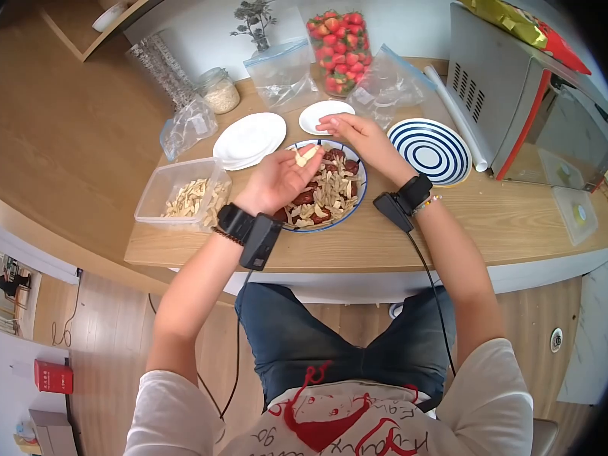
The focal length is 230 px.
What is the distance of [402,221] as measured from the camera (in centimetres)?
33.0

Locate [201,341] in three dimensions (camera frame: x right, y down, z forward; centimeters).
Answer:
(-59.2, 67.0, 116.5)

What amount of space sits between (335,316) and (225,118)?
1008 millimetres

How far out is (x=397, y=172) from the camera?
0.994ft

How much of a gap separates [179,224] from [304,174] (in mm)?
320

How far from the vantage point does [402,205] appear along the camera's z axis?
32.4 cm

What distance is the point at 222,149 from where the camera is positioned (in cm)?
52.5

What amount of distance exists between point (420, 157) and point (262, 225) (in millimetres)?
339

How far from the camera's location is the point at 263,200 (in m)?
0.292

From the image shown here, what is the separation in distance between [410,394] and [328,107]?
0.626 meters

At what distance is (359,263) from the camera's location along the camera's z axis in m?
0.372

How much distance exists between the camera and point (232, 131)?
0.539 m

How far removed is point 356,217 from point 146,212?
52.2 cm

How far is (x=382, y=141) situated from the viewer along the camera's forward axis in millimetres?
303

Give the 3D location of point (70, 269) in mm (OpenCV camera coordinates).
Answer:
(-2716, 465, 1659)

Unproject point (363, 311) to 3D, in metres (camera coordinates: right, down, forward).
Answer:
(0.303, 0.413, 1.096)

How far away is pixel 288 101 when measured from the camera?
21.60 inches
